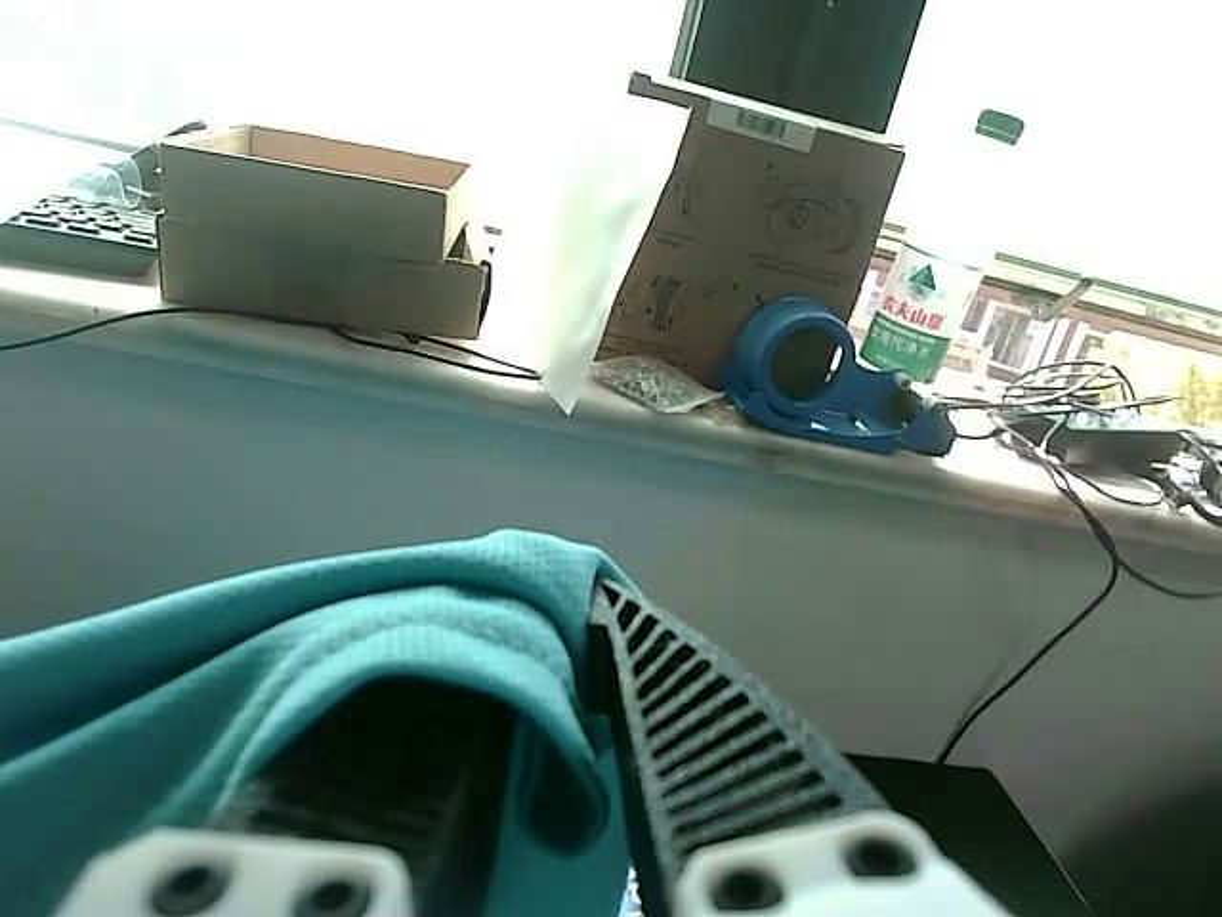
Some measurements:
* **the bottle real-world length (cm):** 18.0
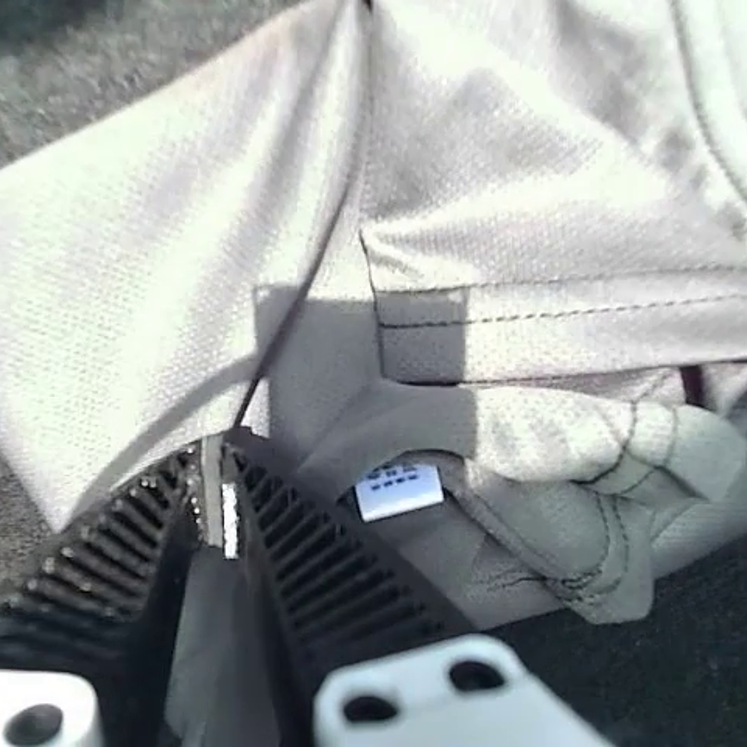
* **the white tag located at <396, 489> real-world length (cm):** 1.6
